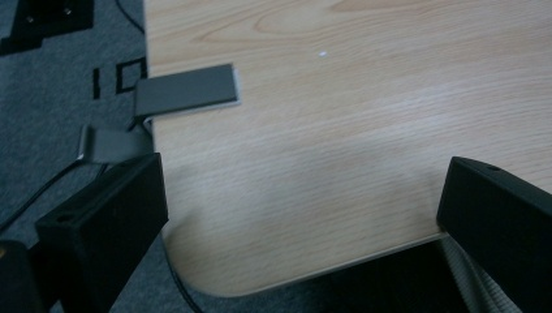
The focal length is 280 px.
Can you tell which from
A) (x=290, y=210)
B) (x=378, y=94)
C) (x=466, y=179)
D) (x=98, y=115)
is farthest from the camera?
(x=98, y=115)

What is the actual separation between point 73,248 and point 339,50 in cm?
12.9

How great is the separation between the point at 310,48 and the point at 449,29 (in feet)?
0.23

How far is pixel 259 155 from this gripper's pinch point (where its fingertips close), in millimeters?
18

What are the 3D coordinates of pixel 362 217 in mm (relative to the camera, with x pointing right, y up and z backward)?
(31, -21, -100)

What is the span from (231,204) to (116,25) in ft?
4.52

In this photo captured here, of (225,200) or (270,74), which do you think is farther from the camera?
(270,74)

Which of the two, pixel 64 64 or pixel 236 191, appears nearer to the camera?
pixel 236 191

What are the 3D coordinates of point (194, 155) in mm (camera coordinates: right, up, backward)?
(-33, 0, -116)

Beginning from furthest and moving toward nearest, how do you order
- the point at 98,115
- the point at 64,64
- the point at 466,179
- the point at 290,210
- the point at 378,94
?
the point at 64,64, the point at 98,115, the point at 378,94, the point at 290,210, the point at 466,179

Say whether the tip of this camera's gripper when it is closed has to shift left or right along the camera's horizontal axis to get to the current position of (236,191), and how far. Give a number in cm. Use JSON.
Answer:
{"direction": "left", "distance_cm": 2.5}

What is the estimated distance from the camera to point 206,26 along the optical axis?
151 mm

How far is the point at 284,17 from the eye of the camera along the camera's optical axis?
0.15 metres

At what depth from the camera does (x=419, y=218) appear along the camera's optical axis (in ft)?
0.33

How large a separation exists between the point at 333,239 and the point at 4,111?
1356 mm

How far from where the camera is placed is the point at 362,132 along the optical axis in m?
0.12

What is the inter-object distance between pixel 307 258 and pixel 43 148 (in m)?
1.14

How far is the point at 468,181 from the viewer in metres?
0.08

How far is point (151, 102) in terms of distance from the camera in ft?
0.41

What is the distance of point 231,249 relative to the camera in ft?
0.32

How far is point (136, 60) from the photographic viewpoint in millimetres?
1074

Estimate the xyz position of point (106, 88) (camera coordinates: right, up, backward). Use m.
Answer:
(-0.618, 0.249, -1.020)

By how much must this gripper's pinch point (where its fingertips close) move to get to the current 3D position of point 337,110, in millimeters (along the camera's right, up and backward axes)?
(17, 27, -8)

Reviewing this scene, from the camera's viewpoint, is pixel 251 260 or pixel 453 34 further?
pixel 453 34

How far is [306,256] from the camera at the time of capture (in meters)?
0.10

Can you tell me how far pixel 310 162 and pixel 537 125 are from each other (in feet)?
0.30

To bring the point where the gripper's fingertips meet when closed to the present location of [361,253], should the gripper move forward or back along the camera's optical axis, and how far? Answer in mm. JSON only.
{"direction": "back", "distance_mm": 19}
